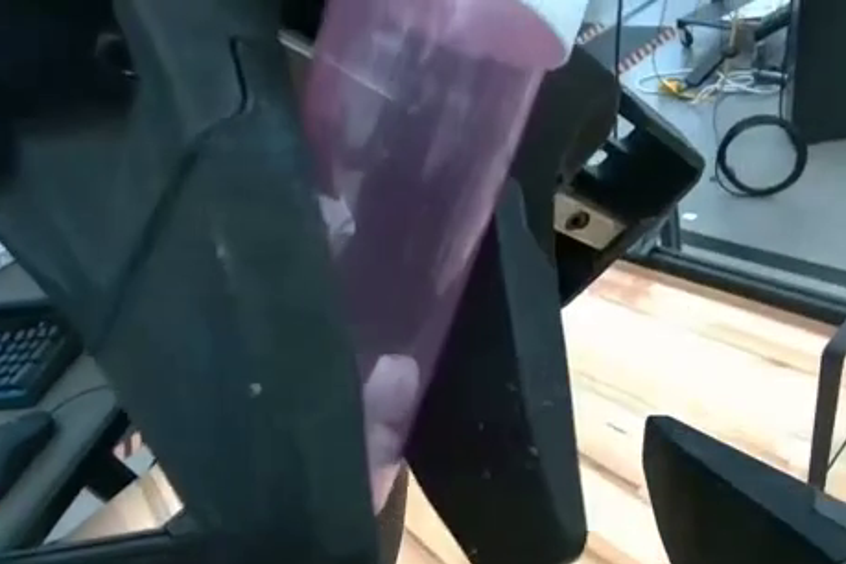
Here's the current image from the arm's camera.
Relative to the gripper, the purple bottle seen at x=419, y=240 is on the left.
